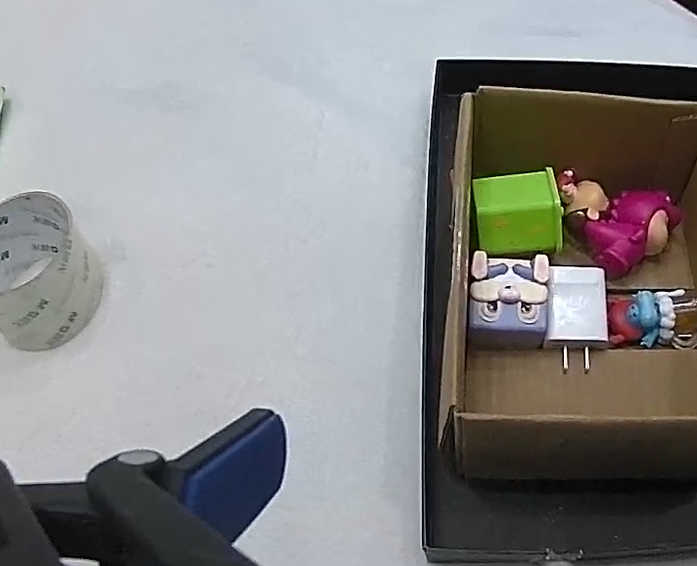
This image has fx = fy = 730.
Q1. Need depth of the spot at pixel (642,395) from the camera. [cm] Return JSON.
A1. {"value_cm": 37.8}

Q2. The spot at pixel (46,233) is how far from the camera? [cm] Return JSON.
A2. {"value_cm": 46.1}

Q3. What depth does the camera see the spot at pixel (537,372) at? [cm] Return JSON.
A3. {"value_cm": 39.5}

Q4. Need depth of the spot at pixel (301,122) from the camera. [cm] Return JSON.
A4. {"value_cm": 52.6}

